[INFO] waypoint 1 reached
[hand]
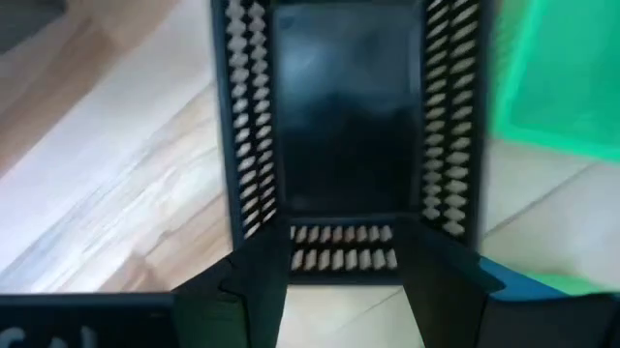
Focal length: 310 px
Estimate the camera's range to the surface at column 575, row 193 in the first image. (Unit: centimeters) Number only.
18.3
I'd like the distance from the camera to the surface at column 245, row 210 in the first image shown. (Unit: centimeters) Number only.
15.0
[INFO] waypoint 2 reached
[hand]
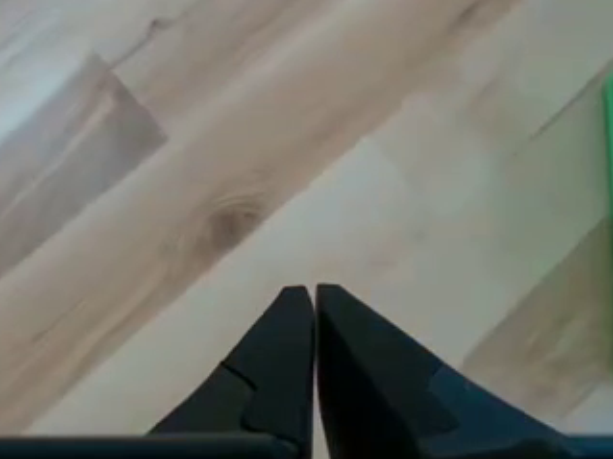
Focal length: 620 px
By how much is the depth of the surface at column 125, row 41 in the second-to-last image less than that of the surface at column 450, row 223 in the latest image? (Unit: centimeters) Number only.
5.7
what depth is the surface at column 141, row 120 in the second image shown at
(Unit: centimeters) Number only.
21.2
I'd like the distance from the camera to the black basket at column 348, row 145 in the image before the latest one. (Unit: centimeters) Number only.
18.5
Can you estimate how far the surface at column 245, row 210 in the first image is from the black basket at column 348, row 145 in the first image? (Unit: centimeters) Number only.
7.2
